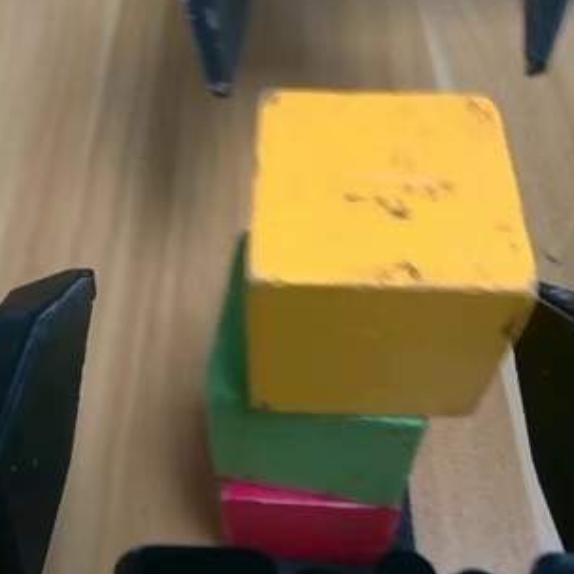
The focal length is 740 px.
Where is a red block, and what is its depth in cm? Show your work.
Position in the image: (278, 522)
Endpoints: (224, 513), (392, 540)
Apparent span = sqrt((392 - 224)^2 + (540 - 513)^2) = 170 px
Physical span ≈ 4.0 cm
Depth = focal length * physical span / apparent span = 740 * 4.0 / 170 = 17.4 cm
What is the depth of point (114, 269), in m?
0.25
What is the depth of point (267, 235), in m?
0.11
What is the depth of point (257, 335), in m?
0.11
